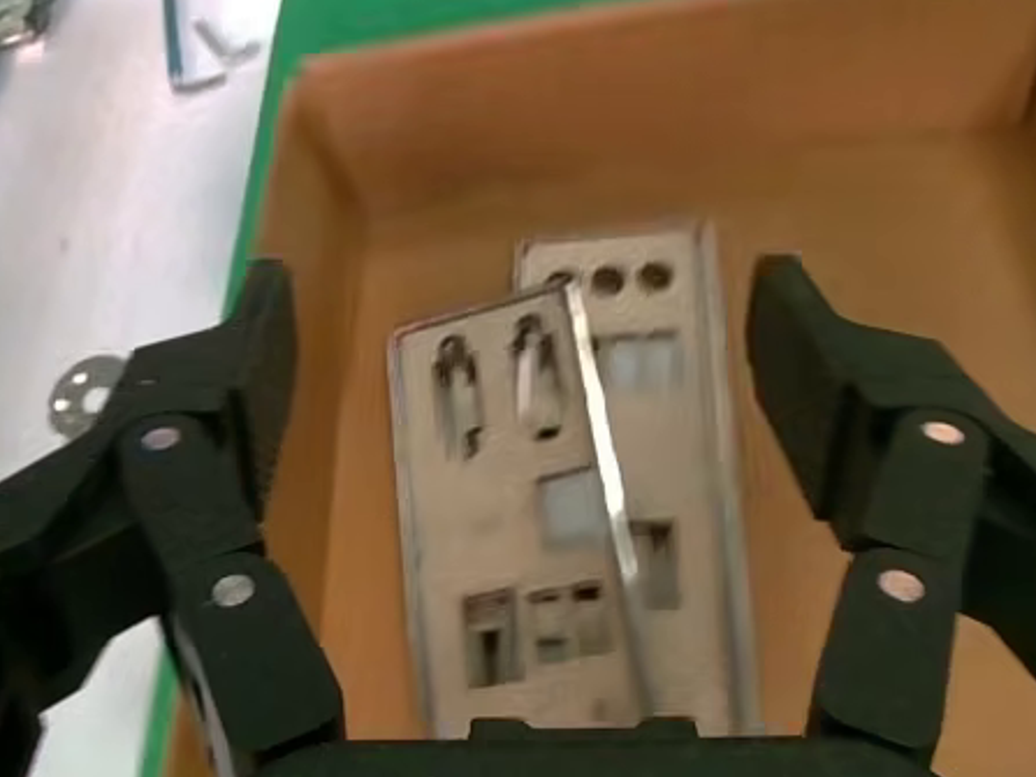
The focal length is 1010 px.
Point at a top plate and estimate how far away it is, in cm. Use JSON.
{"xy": [522, 495], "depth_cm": 21.5}
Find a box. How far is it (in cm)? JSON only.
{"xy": [768, 77], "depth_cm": 23.5}
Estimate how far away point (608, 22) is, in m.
0.226
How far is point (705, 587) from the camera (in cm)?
19.9
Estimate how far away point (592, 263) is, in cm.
24.2
